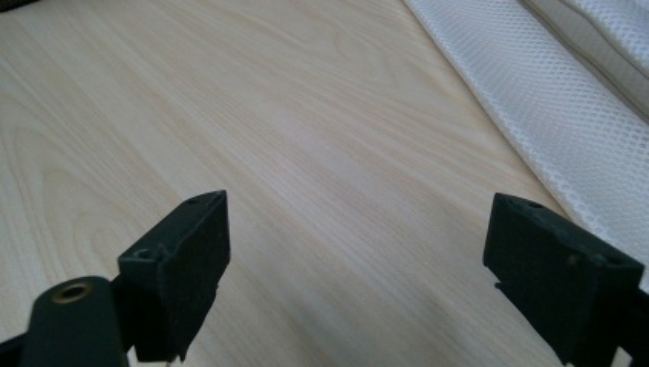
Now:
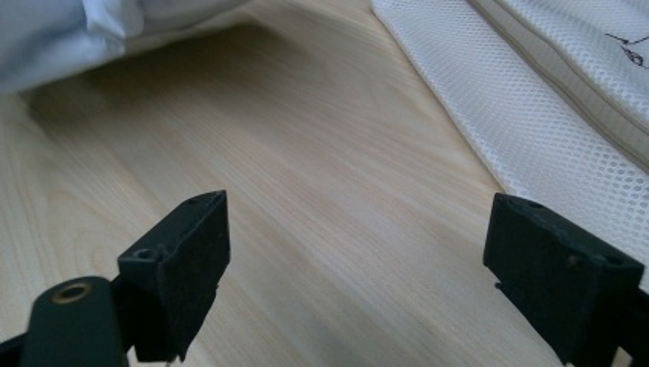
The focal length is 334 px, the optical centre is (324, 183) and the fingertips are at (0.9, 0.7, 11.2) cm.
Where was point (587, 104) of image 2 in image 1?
[622, 81]
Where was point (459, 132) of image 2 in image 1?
[485, 112]
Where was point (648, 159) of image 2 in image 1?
out of view
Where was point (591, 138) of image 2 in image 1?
[628, 119]
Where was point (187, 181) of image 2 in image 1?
[193, 160]
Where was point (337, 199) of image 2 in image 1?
[355, 181]
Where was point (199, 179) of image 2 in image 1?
[206, 158]
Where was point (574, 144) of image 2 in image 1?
[610, 126]
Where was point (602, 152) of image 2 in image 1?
[640, 134]
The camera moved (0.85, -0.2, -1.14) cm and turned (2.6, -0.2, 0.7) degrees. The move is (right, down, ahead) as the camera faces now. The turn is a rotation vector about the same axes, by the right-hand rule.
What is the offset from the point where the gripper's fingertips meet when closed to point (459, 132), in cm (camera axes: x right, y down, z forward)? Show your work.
Same point in image 1: (485, 112)
Lens distortion: small
Without the rotation = (485, 112) rotated by (-2.6, 0.2, -0.7) degrees = (484, 126)
Disparity in x = 484 - 459 = 25 px
Pixels from centre = 484 - 324 = 160 px
Depth = (focal length * move right - pixels from centre * move ahead) / disparity = (334 * 0.85 - 160 * (-1.14)) / 25 = (283.9 - (-182.4)) / 25 = 466.3 / 25 = 18.7 cm
Right of the camera = (x - centre x) * depth / focal length = (459 - 324) * 18.7 / 334 = 7.6 cm
Down from the camera = (y - centre y) * depth / focal length = (132 - 183) * 18.7 / 334 = -2.9 cm
From the fingertips = (right, down, depth) - fingertips = (7.6, -2.9, 18.7) - (0.9, 0.7, 11.2) = (6.7, -3.6, 7.5) cm
Between the fingers? no
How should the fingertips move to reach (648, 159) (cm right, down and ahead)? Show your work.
Same point in image 1: out of view, so can't triangulate
Estimated depth ~ 15.4 cm
Right of the camera ~ 15.1 cm
Down from the camera ~ -1.1 cm
From the fingertips = (right, down, depth) - fingertips = (15.1, -1.1, 15.4) - (0.9, 0.7, 11.2) = (14.2, -1.8, 4.2) cm
Between the fingers? no
